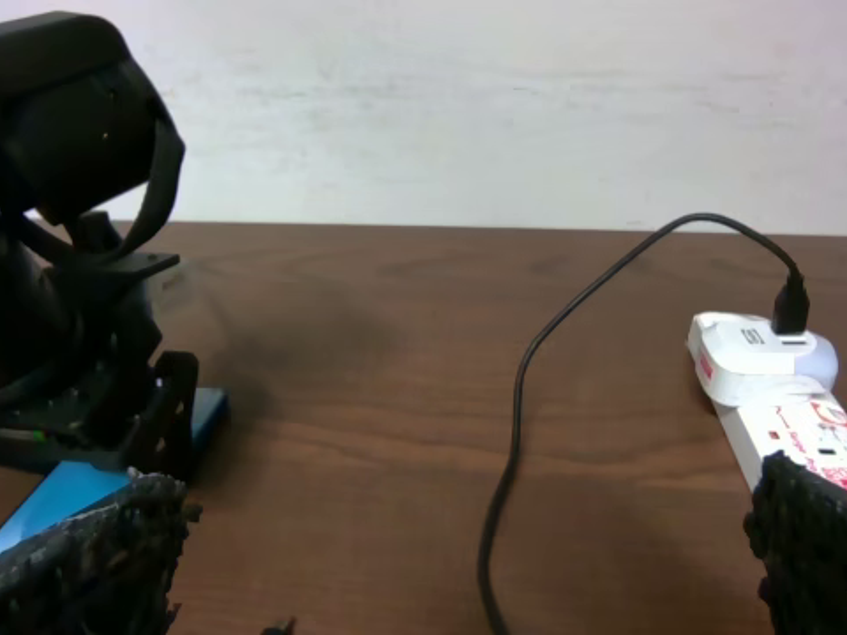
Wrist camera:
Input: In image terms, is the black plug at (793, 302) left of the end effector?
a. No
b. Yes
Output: a
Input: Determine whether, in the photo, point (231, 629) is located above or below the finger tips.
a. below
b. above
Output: a
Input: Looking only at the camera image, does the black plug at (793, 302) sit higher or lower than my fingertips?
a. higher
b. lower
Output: a
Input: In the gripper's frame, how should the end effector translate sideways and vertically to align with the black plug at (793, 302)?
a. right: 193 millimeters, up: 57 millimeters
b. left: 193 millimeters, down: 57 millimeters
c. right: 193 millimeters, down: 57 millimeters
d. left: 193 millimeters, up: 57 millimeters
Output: c
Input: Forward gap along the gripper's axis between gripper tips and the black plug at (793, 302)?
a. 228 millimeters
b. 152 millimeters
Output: a
